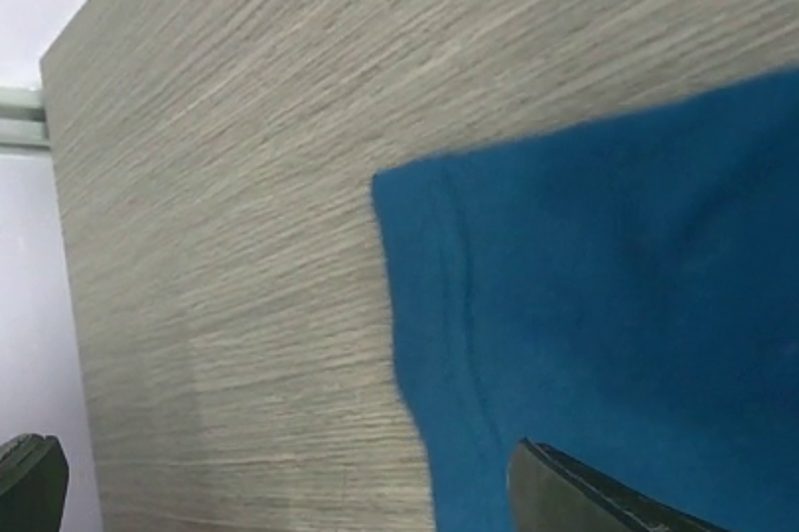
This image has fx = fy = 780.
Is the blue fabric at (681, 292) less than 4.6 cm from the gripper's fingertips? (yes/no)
No
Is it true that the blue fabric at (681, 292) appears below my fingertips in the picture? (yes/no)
No
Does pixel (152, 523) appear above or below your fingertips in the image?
Below
